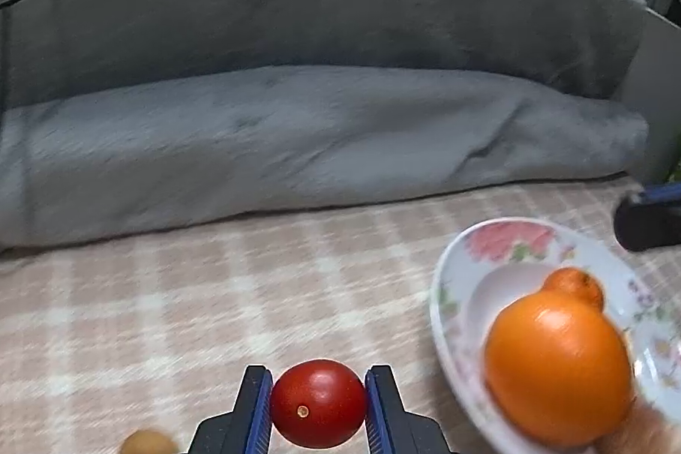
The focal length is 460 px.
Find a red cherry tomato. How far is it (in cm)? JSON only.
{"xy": [317, 400], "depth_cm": 10.7}
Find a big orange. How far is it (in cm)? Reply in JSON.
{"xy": [559, 370], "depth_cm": 16.0}
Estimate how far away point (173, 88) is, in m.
0.231
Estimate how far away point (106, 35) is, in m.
0.209
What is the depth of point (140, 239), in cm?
24.5
